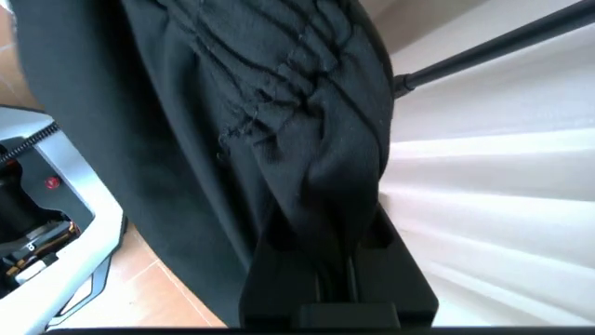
I'd like the distance from the camera to pixel x=505, y=213. I need it in inches. About 27.4 inches.
Find the distance between pixel x=38, y=287 and the camera. I need it in inches. About 27.1 inches.
If I'm looking through this camera, how far away is pixel x=573, y=69 in inches? About 17.0 inches.
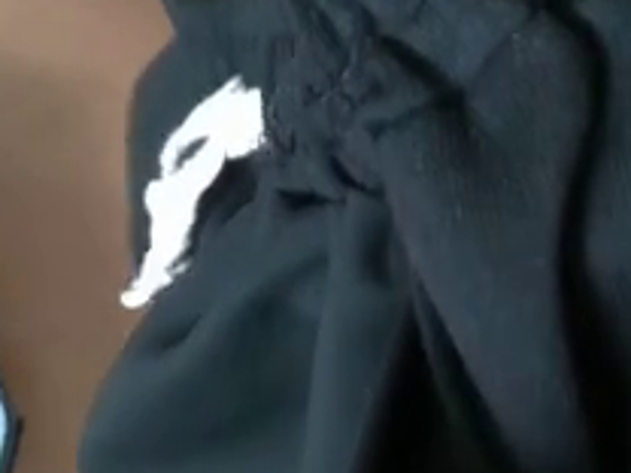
I'd like the distance from the camera to pixel x=89, y=4. I need it in inches. About 47.9 inches.
Find the distance between pixel x=53, y=416 and the camera. I need it in inches. About 44.4 inches.
If I'm looking through this camera, how far away is pixel x=25, y=307 in inches? About 44.9 inches.
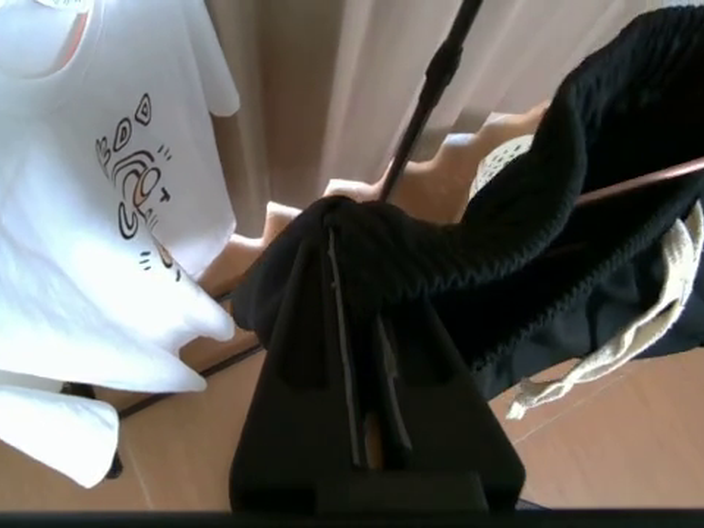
I'd like the distance from the camera to pixel x=11, y=374. I need it in inches. About 13.2 inches.
Find the distance between pixel x=525, y=443 and the camera. I need it in inches. About 48.5 inches.
If I'm looking through this camera, how far away is pixel x=556, y=493 in inches? About 46.9 inches.
